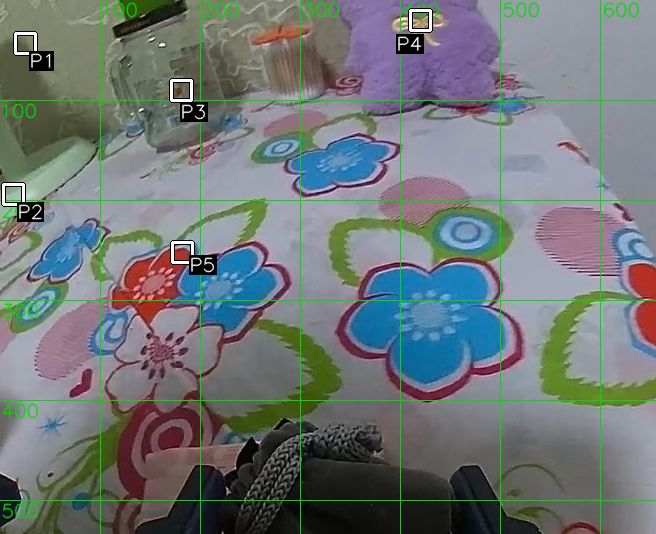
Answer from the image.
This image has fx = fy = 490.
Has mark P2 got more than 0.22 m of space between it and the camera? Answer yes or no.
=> yes
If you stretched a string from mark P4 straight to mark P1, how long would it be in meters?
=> 0.501
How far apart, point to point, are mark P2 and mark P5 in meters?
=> 0.315
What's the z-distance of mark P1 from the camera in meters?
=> 0.512
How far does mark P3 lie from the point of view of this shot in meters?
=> 0.418
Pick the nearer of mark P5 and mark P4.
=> mark P5
